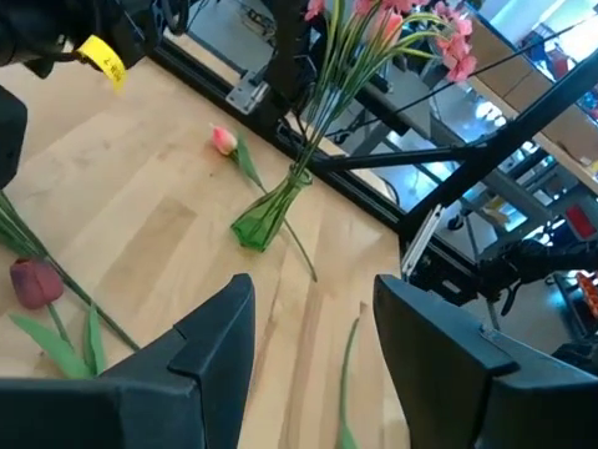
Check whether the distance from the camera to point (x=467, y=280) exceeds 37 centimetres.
yes

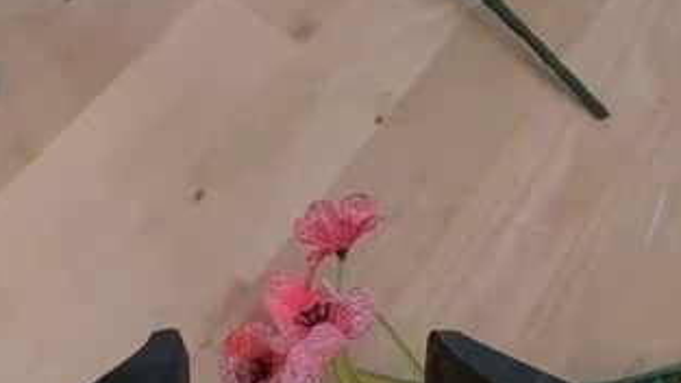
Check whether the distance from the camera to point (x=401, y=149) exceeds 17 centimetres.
yes

